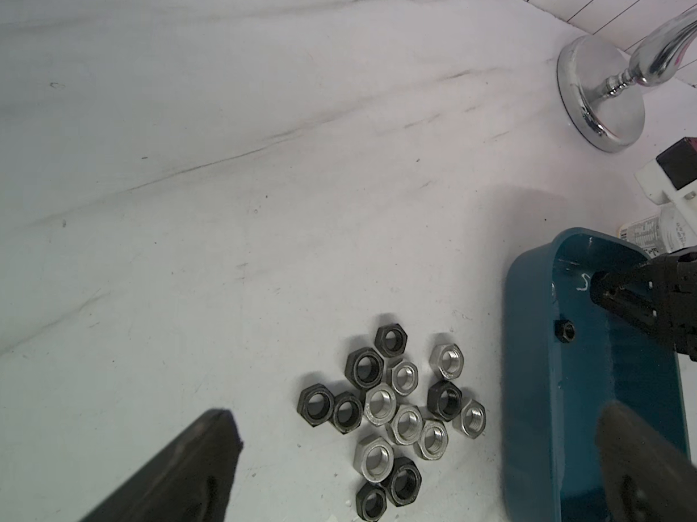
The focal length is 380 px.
axial distance tip to the small silver nut at <445, 361> - 0.158 metres.
TCP lateral offset to the small silver nut at <445, 361> - Right by 0.036 metres.
lateral correction for the black nut at <365, 363> - Left by 0.025 metres.
